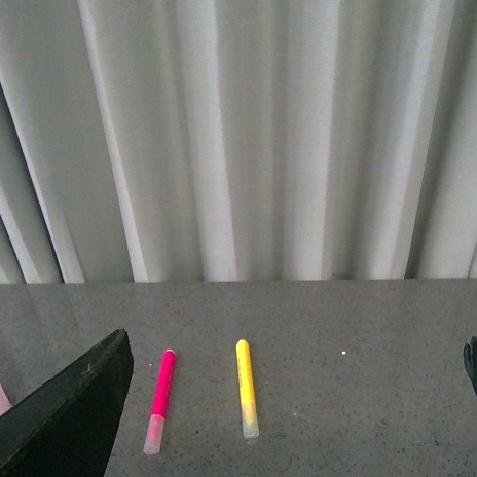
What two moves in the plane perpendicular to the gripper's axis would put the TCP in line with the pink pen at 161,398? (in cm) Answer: 11.4 cm to the left, then 28.6 cm down.
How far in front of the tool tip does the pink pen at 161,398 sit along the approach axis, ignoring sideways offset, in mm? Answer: Approx. 225 mm.
